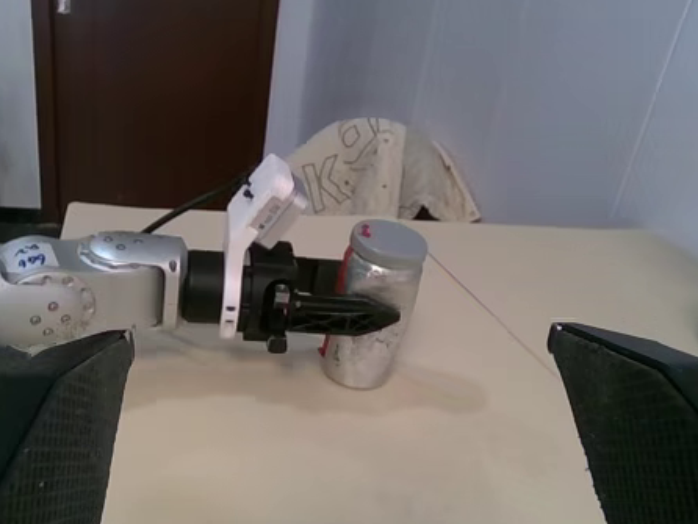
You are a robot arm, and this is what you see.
nearer the camera, the jar at (363,358) or the spot at (561,357)	The spot at (561,357).
the spot at (661,484) distance to camera	8cm.
the spot at (448,272) to the spot at (108,415) depth separation	58cm.
the spot at (58,413) observed depth	7cm.
depth to the spot at (366,127)	155cm.
